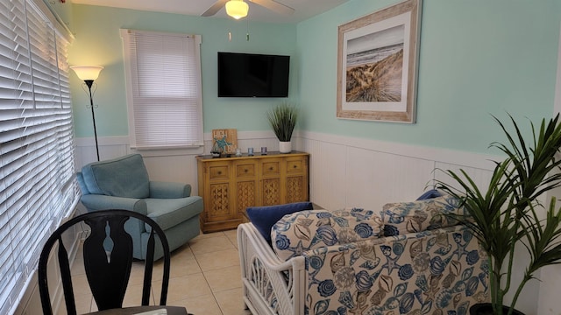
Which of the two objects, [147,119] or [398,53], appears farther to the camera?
[147,119]

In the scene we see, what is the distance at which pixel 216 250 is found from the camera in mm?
3723

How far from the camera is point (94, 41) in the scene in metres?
3.99

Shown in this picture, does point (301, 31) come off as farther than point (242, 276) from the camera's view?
Yes

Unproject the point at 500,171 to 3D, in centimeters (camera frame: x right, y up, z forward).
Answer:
(106, -7, 178)

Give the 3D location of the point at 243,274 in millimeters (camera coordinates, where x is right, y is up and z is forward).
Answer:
(-260, -816, 2596)

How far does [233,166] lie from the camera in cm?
432

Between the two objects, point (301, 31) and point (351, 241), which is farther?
point (301, 31)

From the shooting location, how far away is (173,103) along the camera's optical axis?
14.4ft

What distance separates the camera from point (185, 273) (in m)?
3.22

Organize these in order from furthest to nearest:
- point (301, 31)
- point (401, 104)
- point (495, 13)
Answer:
point (301, 31), point (401, 104), point (495, 13)

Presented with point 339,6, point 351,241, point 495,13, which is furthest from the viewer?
point 339,6

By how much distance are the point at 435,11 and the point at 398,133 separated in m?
0.98

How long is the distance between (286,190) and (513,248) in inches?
118

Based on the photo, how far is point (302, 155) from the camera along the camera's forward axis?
4672 mm

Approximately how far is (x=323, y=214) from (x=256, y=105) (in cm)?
306

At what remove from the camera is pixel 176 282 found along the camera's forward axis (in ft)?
10.0

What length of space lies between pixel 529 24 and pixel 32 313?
3098 mm

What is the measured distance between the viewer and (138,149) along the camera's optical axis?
429 centimetres

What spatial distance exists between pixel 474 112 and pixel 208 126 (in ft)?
10.0

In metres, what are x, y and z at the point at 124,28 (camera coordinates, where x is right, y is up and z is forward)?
(-1.72, 1.42, 4.09)

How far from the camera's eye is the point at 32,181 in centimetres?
202

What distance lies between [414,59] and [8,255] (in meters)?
2.87
